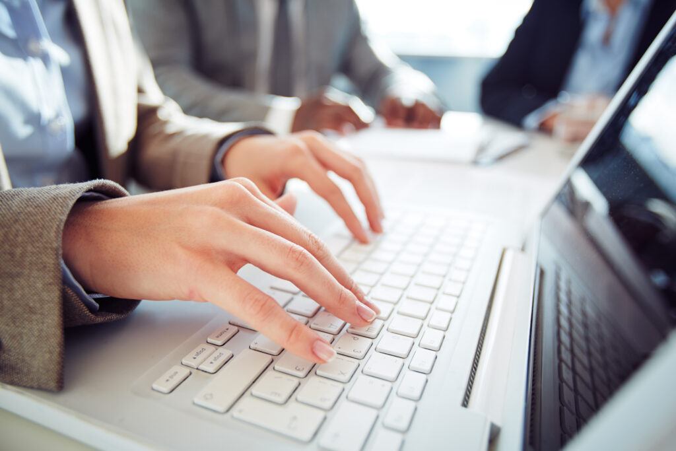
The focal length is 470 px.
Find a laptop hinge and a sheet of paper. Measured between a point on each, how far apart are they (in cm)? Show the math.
Laptop hinge: at (499, 338), depth ≈ 22.2 cm
Sheet of paper: at (421, 141), depth ≈ 61.6 cm
Gap across the image ≈ 16.6 cm
Depth gap = 61.6 - 22.2 = 39.4 cm
Total distance = √(gap across the image² + depth gap²) = √(16.6² + 39.4²) = 42.8 cm
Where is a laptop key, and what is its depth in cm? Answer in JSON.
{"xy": [281, 417], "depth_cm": 17.4}
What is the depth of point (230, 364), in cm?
20.0
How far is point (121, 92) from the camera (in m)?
0.415
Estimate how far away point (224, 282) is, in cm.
21.3
